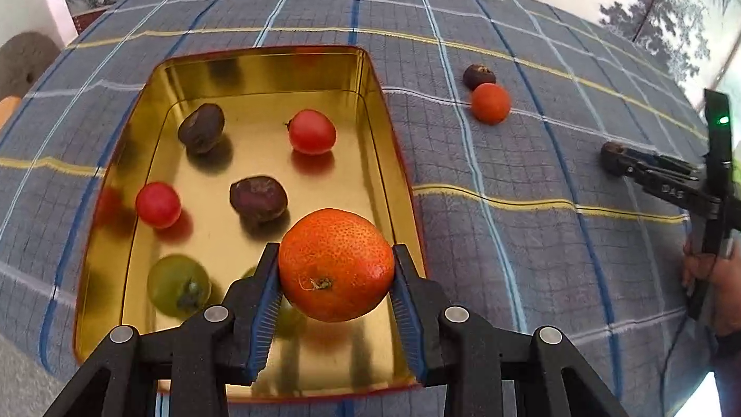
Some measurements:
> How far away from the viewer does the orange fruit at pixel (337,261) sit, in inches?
Looks like 3.6 in.
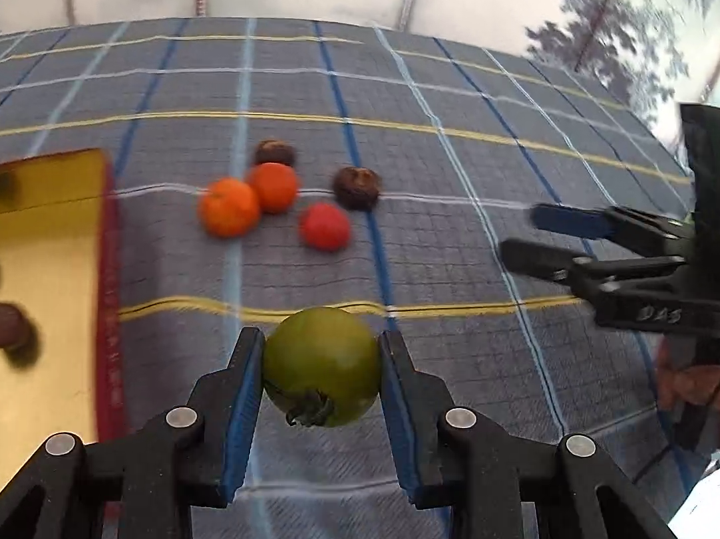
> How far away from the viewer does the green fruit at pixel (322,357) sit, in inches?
Looks like 4.2 in.
